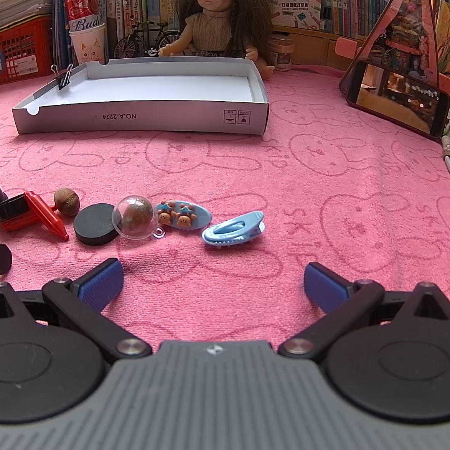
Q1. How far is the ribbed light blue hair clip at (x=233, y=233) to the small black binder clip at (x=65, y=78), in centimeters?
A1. It's about 37.6 centimeters.

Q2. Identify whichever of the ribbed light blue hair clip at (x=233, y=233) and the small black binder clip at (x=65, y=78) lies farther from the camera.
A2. The small black binder clip sits farther back.

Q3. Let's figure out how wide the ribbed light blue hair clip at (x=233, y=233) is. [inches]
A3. It measures about 0.6 inches.

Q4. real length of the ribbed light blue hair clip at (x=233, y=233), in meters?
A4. It comes to about 0.037 meters.

